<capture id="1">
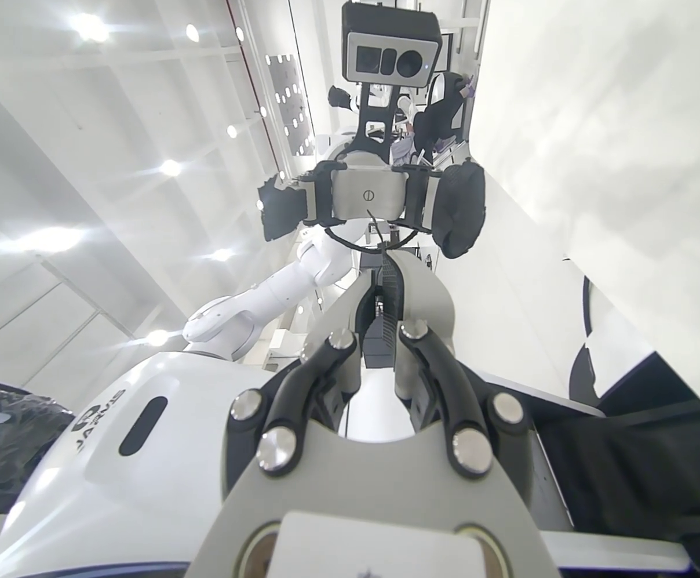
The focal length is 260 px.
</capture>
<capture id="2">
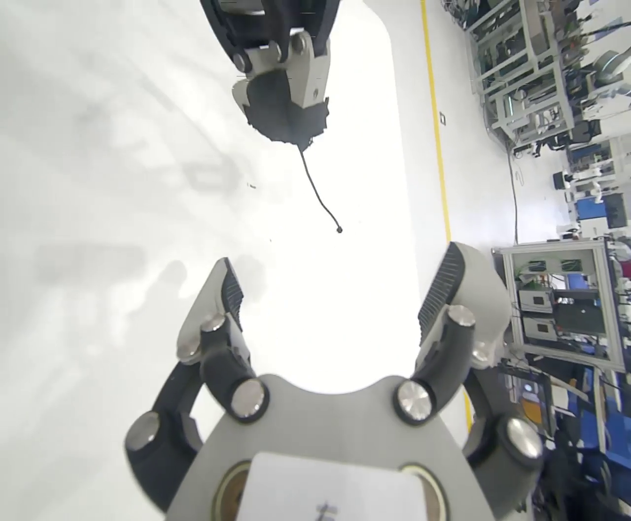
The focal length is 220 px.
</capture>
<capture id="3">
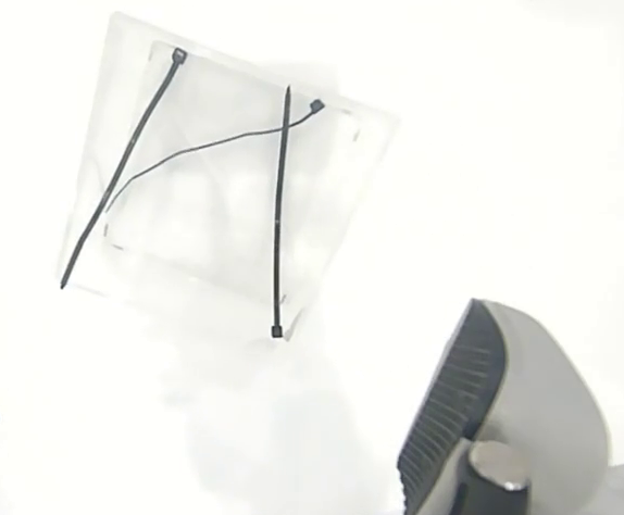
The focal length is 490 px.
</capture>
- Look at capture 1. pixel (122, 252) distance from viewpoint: 4.29 m.
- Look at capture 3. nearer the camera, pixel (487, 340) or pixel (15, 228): Pixel (487, 340).
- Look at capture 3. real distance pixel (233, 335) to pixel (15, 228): 0.11 m.
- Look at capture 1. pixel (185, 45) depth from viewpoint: 4.71 m.
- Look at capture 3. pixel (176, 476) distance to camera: 0.24 m.
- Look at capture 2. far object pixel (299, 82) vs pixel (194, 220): Pixel (194, 220).
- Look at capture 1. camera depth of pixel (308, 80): 5.94 m.
